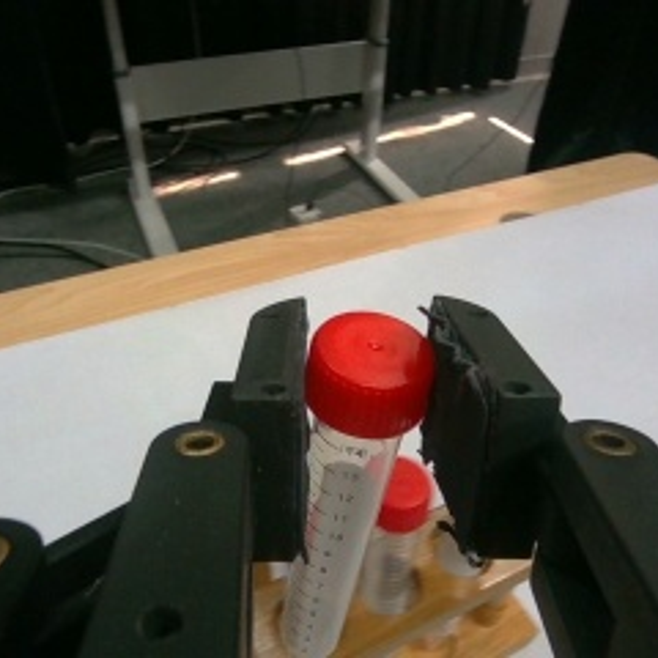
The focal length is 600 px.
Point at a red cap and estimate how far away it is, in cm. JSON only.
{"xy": [371, 355], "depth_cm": 8.4}
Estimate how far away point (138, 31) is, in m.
1.83
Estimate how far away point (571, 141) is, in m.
1.57
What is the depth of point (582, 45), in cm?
142.8
